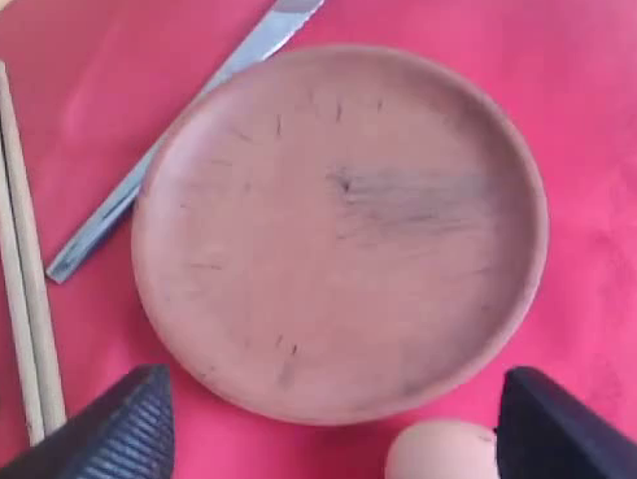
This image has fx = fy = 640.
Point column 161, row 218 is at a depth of 24 centimetres.
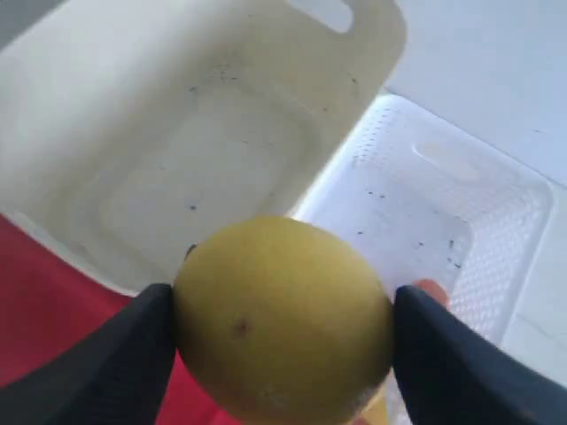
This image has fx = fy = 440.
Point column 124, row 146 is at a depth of 37 centimetres.
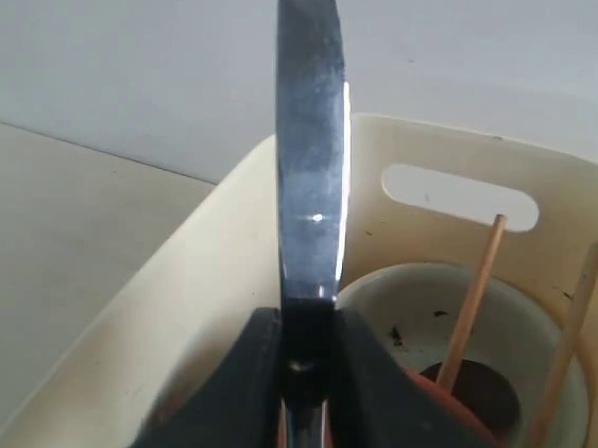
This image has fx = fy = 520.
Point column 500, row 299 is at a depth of 28 centimetres.
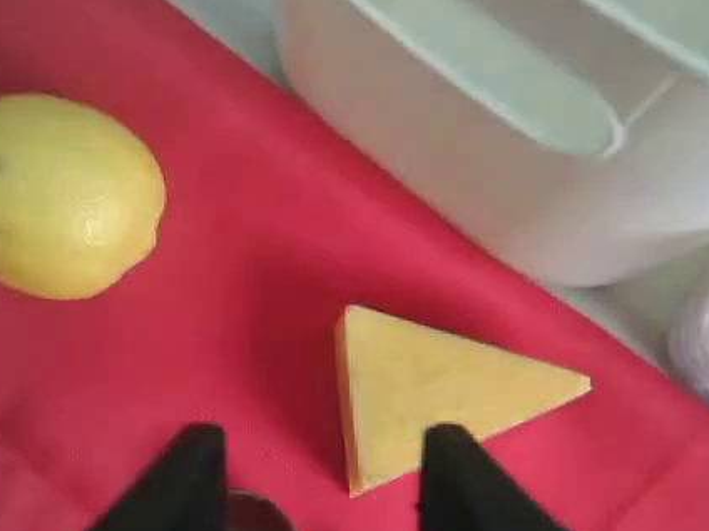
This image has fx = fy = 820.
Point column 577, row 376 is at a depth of 23 centimetres.
